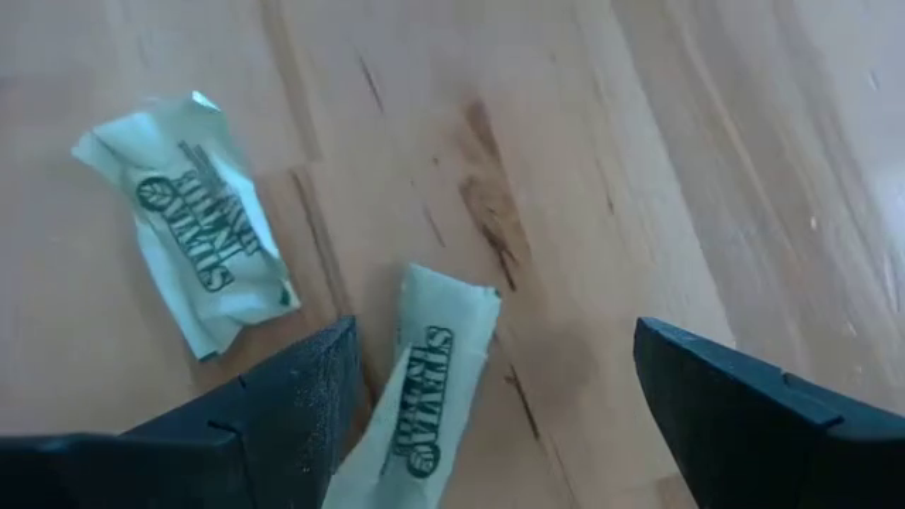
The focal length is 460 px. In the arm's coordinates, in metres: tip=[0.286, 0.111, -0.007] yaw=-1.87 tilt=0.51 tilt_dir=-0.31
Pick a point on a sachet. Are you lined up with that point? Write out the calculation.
Sachet: at (422, 399)
Spot straight below the gripper: (502, 334)
Offset right in the picture ≈ -0.020 m
Offset up in the picture ≈ -0.014 m
Picture right, in the arm's axes = (cos(yaw), sin(yaw)) = (cos(-1.87), sin(-1.87)) = (-0.295, -0.956)
Picture up, in the arm's axes = (-sin(yaw), cos(yaw)) = (0.956, -0.295)
Move = offset right · picture right + offset up · picture up = -0.020 · (-0.295, -0.956) + (-0.014) · (0.956, -0.295) = (-0.007, 0.023) m
Target = tip + move = (0.286, 0.111) + (-0.007, 0.023) = (0.279, 0.134) m
Distance to move = √((-0.007)² + 0.023²) = 0.024 m
Lined up (within 0.02 m)? 0.024 ≥ 0.02, so no
